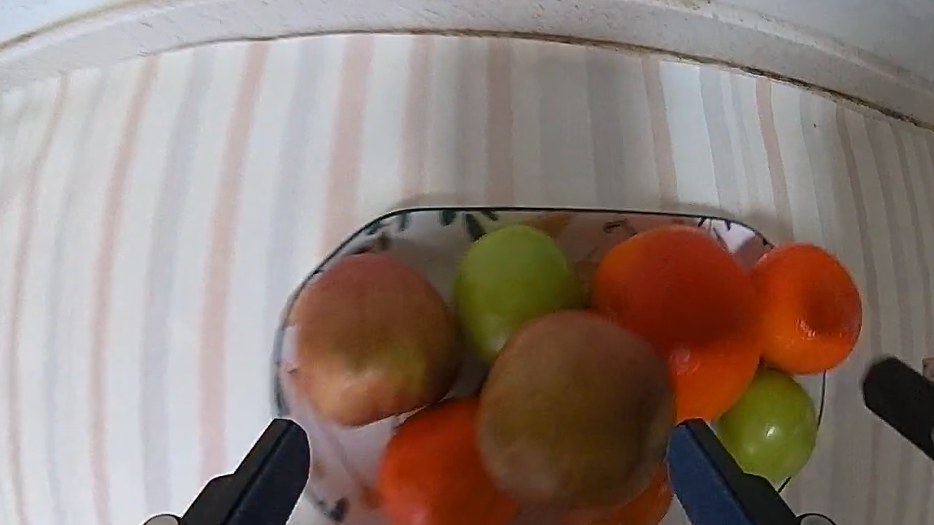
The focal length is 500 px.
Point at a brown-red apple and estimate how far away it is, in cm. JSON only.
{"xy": [575, 408], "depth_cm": 12.8}
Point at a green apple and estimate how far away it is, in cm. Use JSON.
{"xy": [767, 424], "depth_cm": 18.8}
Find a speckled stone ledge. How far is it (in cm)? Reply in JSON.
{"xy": [482, 2], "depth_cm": 24.1}
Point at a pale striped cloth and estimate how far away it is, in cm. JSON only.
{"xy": [100, 261], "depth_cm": 22.2}
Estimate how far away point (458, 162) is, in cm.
25.2
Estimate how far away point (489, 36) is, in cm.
26.7
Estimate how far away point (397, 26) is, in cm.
25.7
